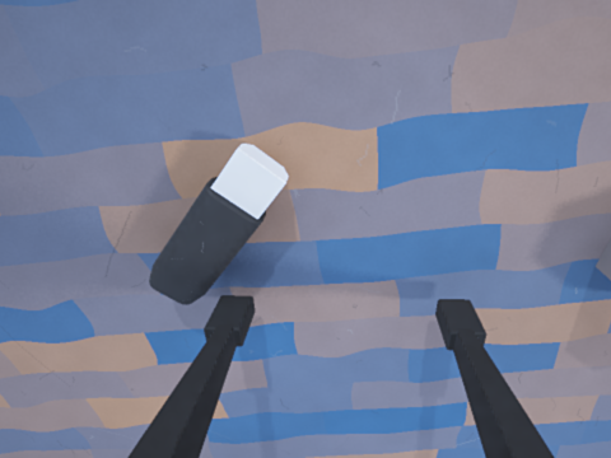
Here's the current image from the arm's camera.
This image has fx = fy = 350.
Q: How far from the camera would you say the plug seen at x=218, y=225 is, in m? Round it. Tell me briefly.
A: Its depth is about 0.10 m.
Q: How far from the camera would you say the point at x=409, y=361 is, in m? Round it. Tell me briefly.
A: Its depth is about 0.13 m.
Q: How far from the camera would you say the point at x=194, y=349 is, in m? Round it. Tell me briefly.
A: Its depth is about 0.14 m.
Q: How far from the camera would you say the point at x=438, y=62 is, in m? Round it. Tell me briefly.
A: Its depth is about 0.08 m.
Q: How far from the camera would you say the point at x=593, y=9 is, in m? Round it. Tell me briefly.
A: Its depth is about 0.07 m.
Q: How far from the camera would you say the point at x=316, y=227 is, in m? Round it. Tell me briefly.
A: Its depth is about 0.11 m.
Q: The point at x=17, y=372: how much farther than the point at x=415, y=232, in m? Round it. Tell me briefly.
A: It's 0.05 m deeper.
